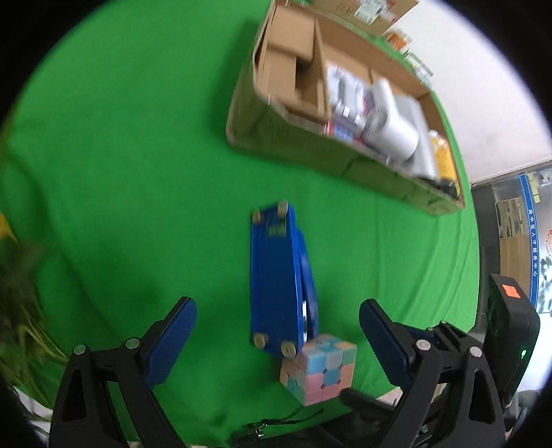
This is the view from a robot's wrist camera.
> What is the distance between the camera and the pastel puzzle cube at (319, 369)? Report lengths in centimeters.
17 centimeters.
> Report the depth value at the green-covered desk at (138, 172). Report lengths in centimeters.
17 centimeters.
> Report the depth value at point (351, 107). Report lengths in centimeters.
21 centimeters.
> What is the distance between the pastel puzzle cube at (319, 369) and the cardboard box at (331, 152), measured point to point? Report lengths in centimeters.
21 centimeters.
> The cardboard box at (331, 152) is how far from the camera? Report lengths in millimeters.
190 millimeters.
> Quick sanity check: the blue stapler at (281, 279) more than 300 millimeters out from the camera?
No.
